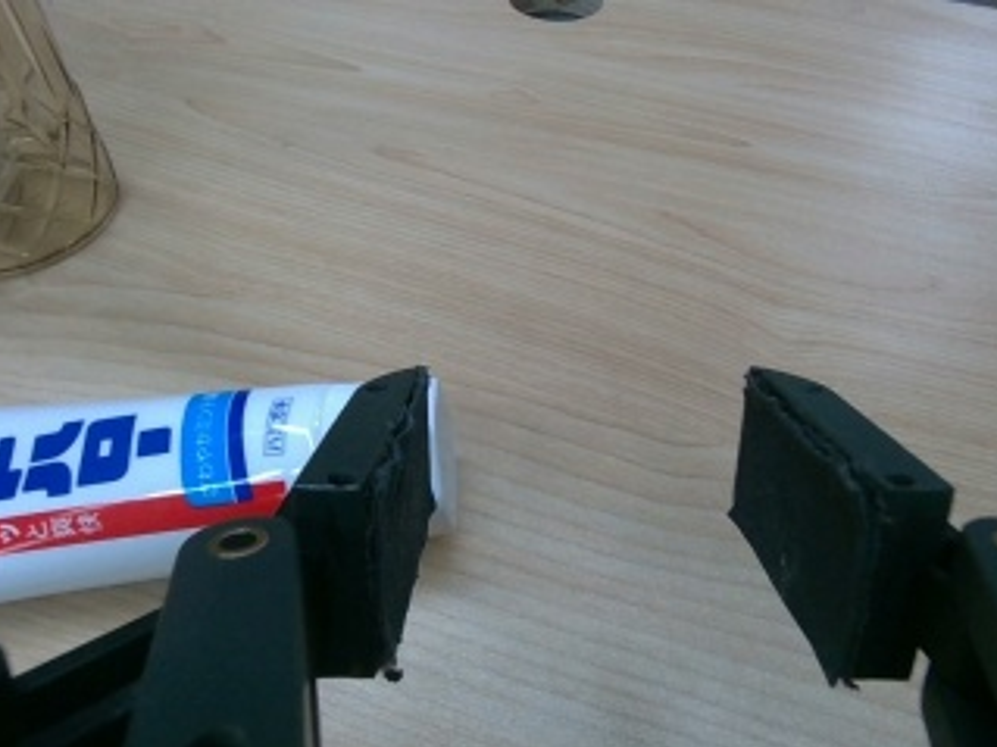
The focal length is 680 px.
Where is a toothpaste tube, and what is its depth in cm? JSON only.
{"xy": [39, 501], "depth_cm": 14.4}
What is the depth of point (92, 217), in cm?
23.3
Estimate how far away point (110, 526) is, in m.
0.14
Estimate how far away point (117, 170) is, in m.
0.26
